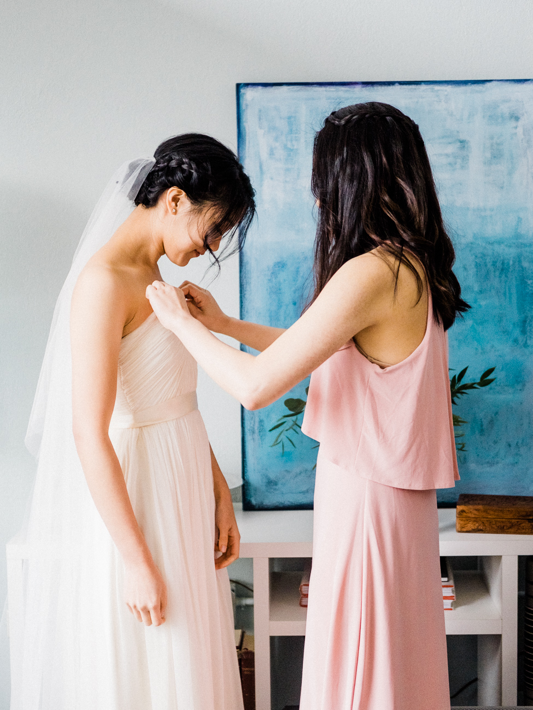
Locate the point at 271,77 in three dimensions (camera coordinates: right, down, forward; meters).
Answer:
(0.02, -0.94, 1.98)

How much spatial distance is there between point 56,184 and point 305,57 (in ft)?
3.13

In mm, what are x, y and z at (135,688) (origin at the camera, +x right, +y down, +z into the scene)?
(-246, 625, 1093)

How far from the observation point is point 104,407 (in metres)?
1.03

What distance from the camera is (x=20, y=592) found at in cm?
159

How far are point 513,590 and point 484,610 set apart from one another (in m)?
0.12

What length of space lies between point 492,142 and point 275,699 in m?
2.10

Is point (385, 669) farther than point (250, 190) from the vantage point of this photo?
No

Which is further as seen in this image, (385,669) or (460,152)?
(460,152)

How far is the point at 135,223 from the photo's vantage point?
1.19 metres

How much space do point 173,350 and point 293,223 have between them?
98 centimetres

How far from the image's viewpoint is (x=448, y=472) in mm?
1038

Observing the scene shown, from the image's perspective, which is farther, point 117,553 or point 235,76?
point 235,76

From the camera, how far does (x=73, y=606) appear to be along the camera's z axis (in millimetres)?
1138

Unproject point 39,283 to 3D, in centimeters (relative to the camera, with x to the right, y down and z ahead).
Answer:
(-80, -25, 205)

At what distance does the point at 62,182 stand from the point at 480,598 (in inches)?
76.6

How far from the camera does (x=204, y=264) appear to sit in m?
2.05

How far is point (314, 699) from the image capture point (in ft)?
3.50

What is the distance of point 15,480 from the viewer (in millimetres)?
2100

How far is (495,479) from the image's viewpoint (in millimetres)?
2037

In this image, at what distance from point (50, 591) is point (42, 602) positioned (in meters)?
0.03

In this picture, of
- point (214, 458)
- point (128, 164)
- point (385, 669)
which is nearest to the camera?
point (385, 669)

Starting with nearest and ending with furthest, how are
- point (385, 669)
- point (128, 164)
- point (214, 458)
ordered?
point (385, 669), point (128, 164), point (214, 458)
